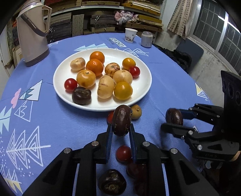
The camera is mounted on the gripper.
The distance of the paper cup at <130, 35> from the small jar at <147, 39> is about 0.096 m.
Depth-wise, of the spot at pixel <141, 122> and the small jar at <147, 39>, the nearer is the spot at pixel <141, 122>.
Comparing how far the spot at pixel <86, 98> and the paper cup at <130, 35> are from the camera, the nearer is the spot at pixel <86, 98>.
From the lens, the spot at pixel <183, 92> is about 0.263 m away.
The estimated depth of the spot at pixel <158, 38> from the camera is 1.378 m.
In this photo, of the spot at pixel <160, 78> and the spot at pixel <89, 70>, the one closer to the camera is the spot at pixel <89, 70>.
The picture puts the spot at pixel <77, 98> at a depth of 0.155 m.
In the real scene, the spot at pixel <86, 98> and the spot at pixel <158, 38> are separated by 1.905 m, point to point.
